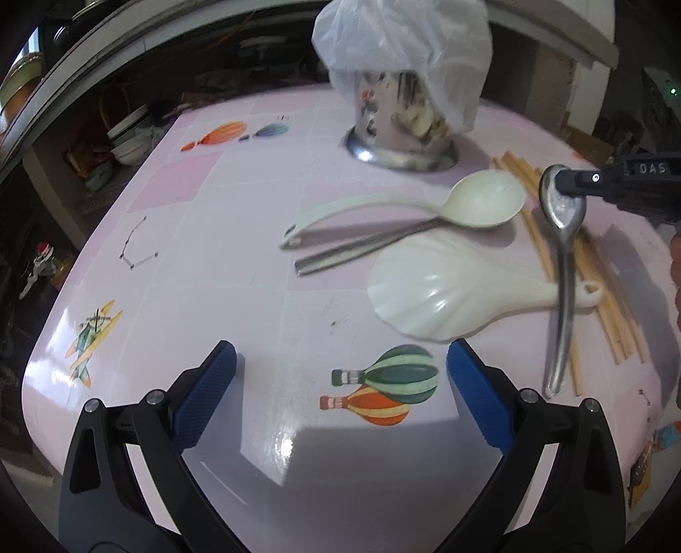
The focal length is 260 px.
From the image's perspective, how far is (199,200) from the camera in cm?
20.2

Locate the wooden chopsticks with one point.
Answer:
(611,323)

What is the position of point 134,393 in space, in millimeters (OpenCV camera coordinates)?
(-117, 70, 100)

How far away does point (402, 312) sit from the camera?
0.130m

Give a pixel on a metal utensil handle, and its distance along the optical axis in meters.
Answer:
(362,251), 0.158 meters

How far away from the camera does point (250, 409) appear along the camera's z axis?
10.2cm

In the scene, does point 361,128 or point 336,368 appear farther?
point 361,128

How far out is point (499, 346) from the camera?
0.116 meters

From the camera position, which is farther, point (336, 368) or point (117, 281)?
point (117, 281)

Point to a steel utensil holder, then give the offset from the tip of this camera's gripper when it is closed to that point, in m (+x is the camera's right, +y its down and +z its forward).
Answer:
(400, 127), offset (0.049, -0.156, 0.063)

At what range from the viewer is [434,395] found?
0.341 feet

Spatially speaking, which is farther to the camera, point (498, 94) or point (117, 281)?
point (498, 94)

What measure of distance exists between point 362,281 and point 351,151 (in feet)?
0.495

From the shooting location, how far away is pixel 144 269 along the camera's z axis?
6.14 inches

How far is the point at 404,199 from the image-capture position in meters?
0.166

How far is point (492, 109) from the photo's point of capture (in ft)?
1.197

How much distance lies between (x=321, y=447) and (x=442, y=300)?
91 millimetres

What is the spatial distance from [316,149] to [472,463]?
10.79 inches

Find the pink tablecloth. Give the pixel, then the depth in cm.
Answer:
(212, 297), 14.1 cm

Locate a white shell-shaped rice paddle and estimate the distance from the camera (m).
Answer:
(433, 293), 0.129 m

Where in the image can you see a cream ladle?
(485, 204)

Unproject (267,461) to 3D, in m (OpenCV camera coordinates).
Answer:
(-0.032, 0.082, 0.087)

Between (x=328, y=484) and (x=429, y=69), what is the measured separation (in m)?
0.238
